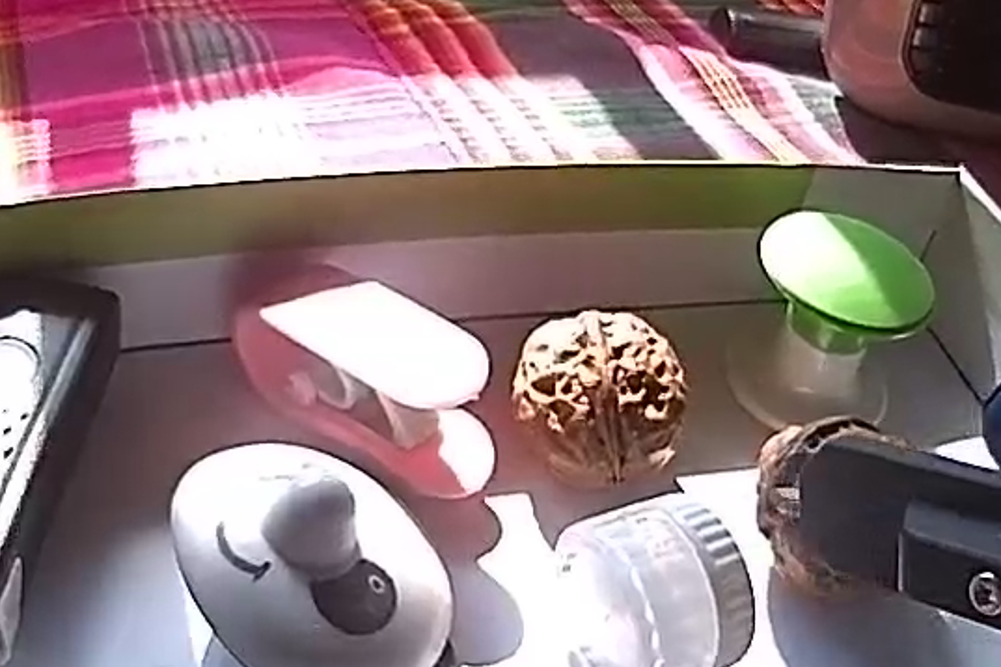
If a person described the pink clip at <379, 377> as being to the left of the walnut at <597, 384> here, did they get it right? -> yes
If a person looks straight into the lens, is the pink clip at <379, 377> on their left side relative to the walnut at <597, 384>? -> no
